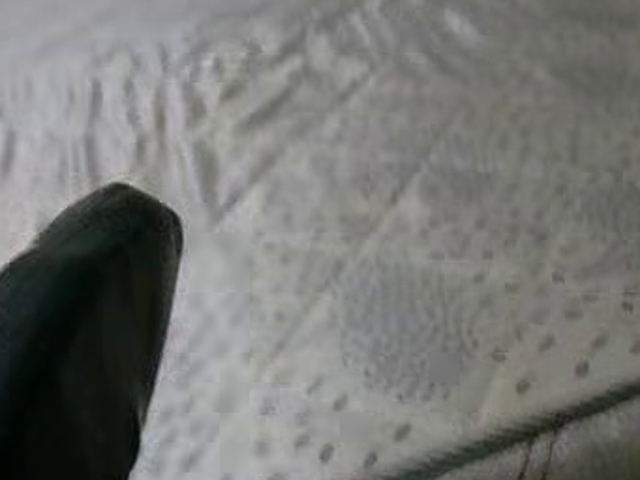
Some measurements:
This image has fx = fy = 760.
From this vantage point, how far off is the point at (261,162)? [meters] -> approx. 0.513 meters
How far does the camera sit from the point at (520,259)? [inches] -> approx. 15.0 inches
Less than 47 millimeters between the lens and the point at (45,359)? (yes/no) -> no
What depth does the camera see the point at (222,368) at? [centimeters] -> approx. 35.8 centimeters
